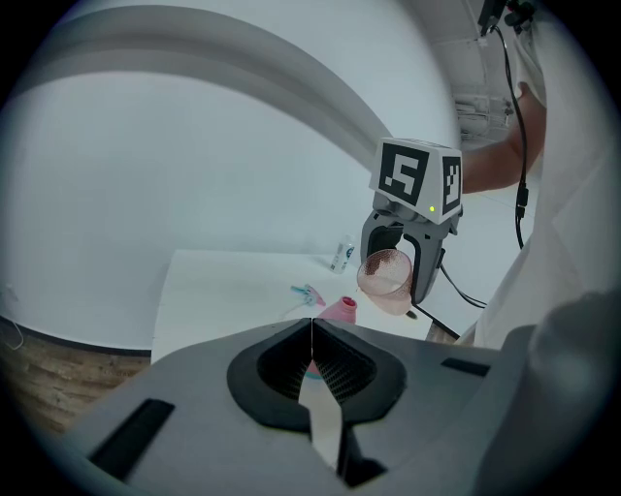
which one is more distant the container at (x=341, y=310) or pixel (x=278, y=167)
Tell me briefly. Comparing the container at (x=341, y=310) with pixel (x=278, y=167), the object at greater depth is pixel (x=278, y=167).
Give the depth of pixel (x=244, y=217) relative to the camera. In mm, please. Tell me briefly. Along the camera's viewing axis, pixel (x=244, y=217) is 536 mm out.
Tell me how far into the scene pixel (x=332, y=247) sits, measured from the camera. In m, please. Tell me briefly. The distance from the camera to pixel (x=332, y=247) is 0.892 m.
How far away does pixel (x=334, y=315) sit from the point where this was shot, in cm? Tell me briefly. Along the camera's viewing axis, pixel (x=334, y=315) is 19.6 cm out.
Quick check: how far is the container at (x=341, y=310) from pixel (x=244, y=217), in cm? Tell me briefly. Between the container at (x=341, y=310) and pixel (x=244, y=217), the distance is 50.4 cm.
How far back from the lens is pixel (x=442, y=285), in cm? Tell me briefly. Pixel (x=442, y=285) has a depth from the camera of 179.3 cm.
